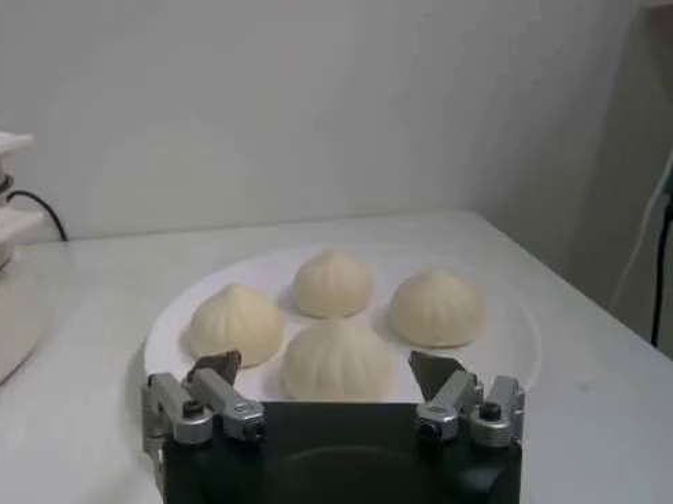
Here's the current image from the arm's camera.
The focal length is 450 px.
Please tell me the depth of the spot at [584, 336] as seen from the camera.
39.8 cm
Which of the spot at [302, 378] and the spot at [66, 126] is the camera farther from?
The spot at [66, 126]
Tell me: the spot at [506, 273] or the spot at [521, 156], which is nearer the camera?
The spot at [506, 273]
How distant is the spot at [302, 378] from the spot at [250, 151]?
44.6 cm
I'd like the distance from the camera to the spot at [250, 151].
66.4 cm
